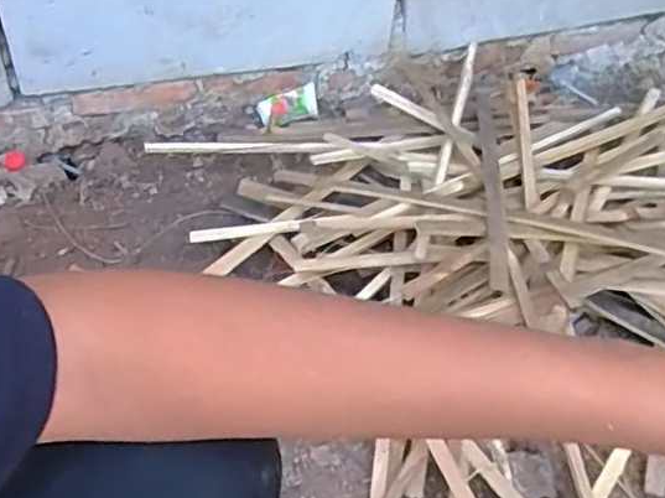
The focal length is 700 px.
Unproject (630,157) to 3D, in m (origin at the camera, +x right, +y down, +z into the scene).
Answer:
(0.426, -0.133, 1.013)

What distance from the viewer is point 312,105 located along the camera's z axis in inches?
44.76

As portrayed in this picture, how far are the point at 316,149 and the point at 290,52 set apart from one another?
7.41 inches

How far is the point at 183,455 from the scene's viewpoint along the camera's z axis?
307 millimetres

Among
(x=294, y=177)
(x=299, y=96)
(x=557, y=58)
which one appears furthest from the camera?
(x=557, y=58)

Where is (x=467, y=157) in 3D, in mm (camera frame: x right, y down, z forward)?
(190, -131, 989)

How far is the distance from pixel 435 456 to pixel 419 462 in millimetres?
21

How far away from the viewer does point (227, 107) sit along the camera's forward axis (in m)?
1.172

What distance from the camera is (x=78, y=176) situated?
3.649 feet

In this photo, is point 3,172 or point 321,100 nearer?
point 3,172

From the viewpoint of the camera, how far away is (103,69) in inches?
42.09

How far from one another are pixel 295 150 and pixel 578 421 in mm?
852

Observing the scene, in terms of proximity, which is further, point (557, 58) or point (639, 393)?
point (557, 58)

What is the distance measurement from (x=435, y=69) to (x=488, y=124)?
0.194 meters

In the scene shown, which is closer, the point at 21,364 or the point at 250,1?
the point at 21,364

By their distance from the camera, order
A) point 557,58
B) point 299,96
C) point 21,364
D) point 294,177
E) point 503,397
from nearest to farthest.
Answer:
point 21,364, point 503,397, point 294,177, point 299,96, point 557,58

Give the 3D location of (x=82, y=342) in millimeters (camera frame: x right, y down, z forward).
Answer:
(-99, 36, 277)

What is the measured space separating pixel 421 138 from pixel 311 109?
0.194 meters

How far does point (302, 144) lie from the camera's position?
1093 millimetres

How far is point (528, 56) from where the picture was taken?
4.180 feet

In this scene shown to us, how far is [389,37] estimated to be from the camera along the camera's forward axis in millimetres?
1166

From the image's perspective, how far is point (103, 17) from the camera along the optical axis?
3.285ft

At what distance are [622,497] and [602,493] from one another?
4.4cm
